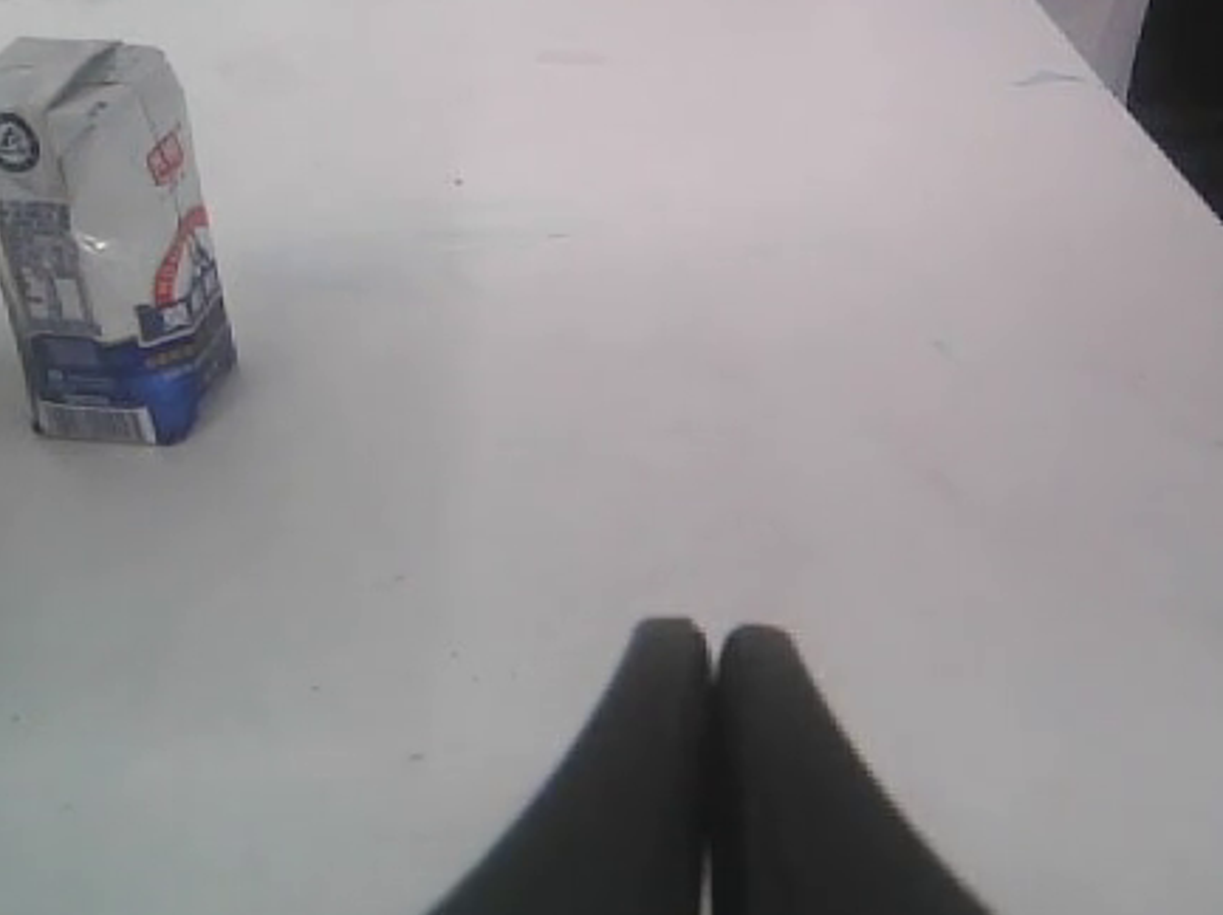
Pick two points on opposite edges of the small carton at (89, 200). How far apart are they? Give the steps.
Real span ~ 11.2 cm
Edges: (38, 40), (167, 440)
Span in pixels = sqrt((167 - 38)**2 + (440 - 40)**2) = 420 px
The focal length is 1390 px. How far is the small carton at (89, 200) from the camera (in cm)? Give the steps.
Distance from the camera = focal length * real span / span in pixels = 1390 * 11.2 / 420 = 37.1 cm
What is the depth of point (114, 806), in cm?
29.9
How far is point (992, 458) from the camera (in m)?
0.389
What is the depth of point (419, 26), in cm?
65.1
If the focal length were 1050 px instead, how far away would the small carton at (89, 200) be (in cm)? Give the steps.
Distance from the camera = focal length * real span / span in pixels = 1050 * 11.2 / 420 = 28.0 cm
